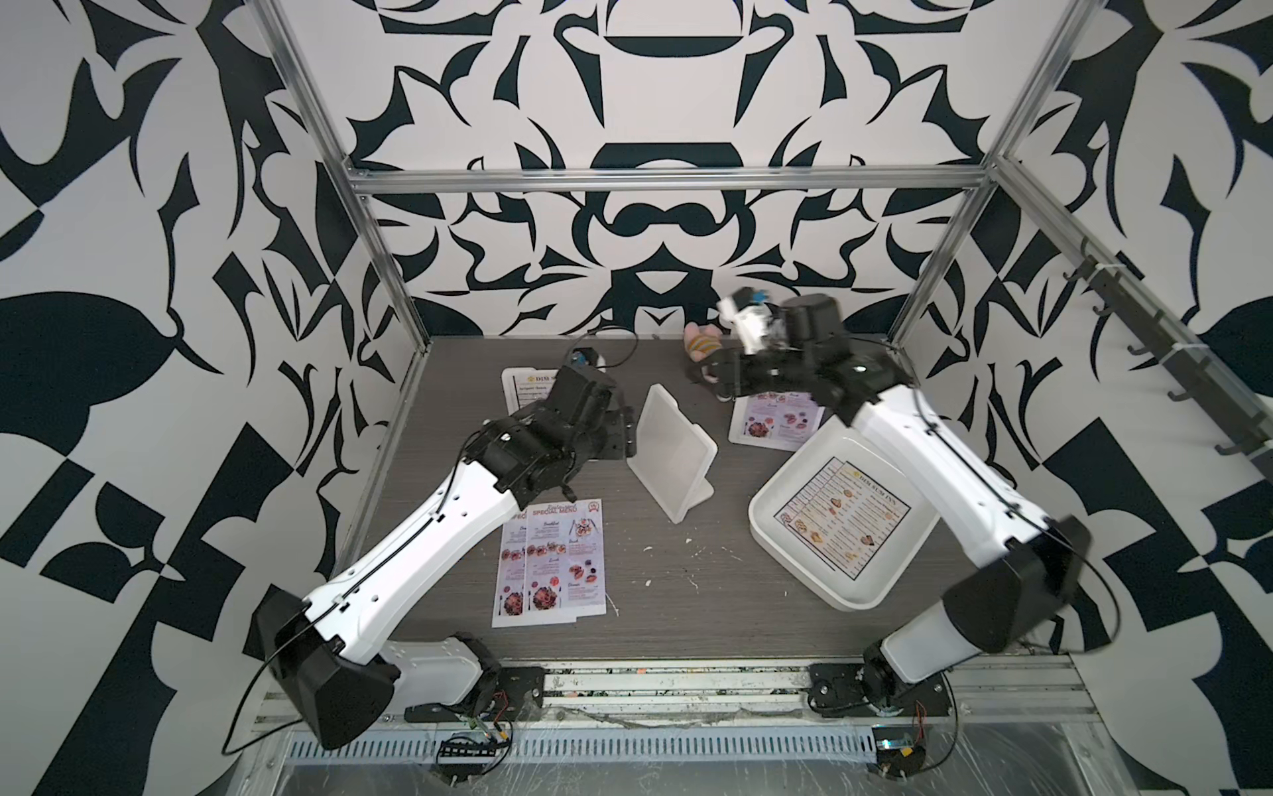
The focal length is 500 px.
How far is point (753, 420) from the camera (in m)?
1.004
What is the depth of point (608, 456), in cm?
65.4
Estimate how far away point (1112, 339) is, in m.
0.738
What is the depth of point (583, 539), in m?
0.913
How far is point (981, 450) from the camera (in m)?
0.962
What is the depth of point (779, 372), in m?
0.644
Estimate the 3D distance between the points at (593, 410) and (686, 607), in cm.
46.4
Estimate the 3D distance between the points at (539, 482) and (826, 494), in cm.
66.5
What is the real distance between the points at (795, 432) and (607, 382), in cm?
58.2
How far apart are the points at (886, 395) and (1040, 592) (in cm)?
22.0
